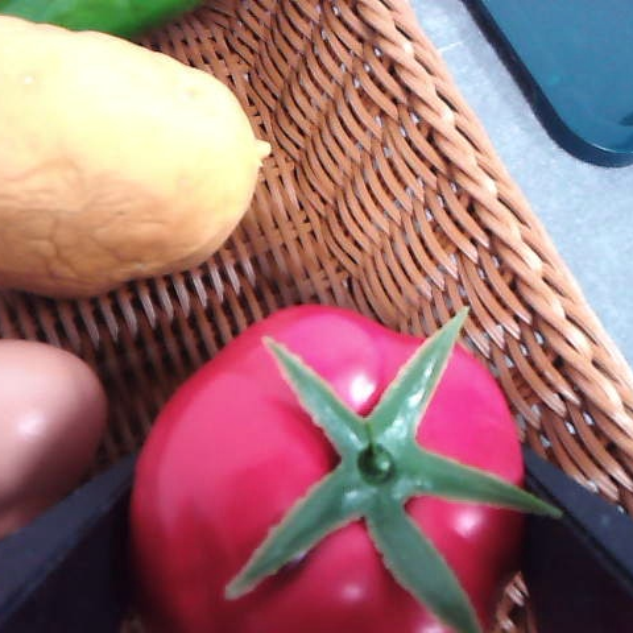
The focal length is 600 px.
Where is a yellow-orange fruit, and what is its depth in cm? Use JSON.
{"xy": [58, 150], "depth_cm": 12.9}
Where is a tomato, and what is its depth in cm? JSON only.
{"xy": [327, 482], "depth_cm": 8.7}
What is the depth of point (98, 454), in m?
0.163
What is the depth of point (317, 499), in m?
0.086
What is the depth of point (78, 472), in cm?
14.3
